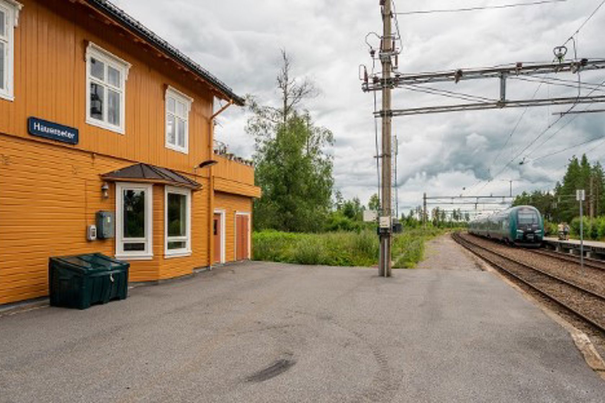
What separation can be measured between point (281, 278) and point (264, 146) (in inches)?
970

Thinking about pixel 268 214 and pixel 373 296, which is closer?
pixel 373 296

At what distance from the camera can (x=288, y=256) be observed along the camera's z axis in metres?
18.2

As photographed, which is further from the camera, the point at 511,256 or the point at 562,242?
the point at 562,242

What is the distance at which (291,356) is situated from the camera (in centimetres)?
552

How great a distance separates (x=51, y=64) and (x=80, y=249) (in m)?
4.02

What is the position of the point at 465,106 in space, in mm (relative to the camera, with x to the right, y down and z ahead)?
(5157, -3010, 13461)

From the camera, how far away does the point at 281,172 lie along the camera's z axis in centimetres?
3519

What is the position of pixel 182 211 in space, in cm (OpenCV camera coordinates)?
(-349, 28, 1230)

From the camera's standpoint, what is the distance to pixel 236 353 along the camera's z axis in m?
5.55

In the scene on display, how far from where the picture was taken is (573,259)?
21.5m

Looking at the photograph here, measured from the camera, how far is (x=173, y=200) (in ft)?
38.8

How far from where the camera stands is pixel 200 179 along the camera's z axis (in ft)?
47.2

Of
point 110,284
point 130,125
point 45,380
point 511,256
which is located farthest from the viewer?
point 511,256

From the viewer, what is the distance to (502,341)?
6.38 m

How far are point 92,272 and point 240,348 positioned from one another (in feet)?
13.7

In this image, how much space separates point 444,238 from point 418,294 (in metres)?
41.6

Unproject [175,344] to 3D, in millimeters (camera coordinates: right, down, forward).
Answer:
(-1762, 1992, 5891)

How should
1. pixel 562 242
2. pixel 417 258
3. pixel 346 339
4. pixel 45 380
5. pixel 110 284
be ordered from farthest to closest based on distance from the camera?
1. pixel 562 242
2. pixel 417 258
3. pixel 110 284
4. pixel 346 339
5. pixel 45 380

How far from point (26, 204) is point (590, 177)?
80944 mm

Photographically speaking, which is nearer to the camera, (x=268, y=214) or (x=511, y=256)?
(x=511, y=256)

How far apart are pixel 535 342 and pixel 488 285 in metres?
5.94

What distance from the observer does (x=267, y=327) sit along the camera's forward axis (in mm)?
6891
